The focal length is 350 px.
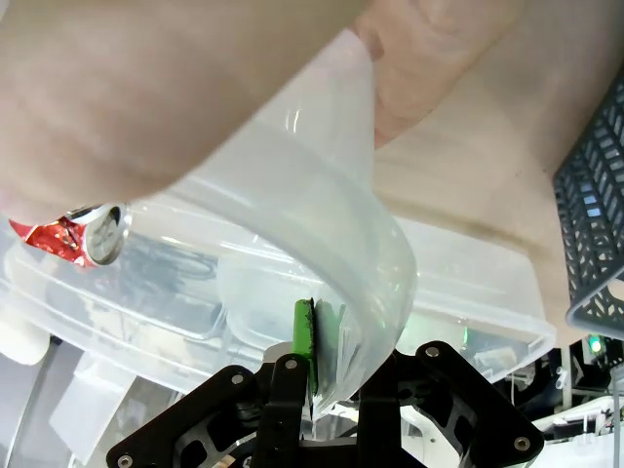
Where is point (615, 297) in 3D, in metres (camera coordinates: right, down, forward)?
(0.246, 0.047, 0.214)

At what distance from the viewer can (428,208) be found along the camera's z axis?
0.318 m

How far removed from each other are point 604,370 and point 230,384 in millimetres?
2179

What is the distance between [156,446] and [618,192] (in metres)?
0.264

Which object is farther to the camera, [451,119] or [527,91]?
[451,119]

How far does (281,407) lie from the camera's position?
0.093 m

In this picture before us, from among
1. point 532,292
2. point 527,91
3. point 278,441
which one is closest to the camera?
point 278,441

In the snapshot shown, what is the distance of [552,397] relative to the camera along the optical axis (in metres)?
1.413

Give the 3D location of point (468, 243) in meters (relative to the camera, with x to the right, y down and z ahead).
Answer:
(0.150, 0.002, 0.329)

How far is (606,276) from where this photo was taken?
159 mm

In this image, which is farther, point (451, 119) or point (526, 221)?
point (526, 221)

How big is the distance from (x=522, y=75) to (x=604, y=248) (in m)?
0.128

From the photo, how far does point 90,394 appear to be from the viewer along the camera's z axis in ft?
2.716

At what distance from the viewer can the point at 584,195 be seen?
205mm

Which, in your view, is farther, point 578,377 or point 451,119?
point 578,377

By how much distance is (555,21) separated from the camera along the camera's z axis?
15.9 cm

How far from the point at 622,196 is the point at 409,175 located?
0.177 metres

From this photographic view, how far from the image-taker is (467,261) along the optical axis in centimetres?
31.1

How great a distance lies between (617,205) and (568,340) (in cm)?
42.8

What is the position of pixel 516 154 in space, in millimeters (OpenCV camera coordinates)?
(161, -69, 248)

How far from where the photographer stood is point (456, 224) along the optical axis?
325 millimetres

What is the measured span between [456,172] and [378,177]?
0.069 m

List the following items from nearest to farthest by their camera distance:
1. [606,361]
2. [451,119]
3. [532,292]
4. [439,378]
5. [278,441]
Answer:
[278,441] → [439,378] → [451,119] → [532,292] → [606,361]
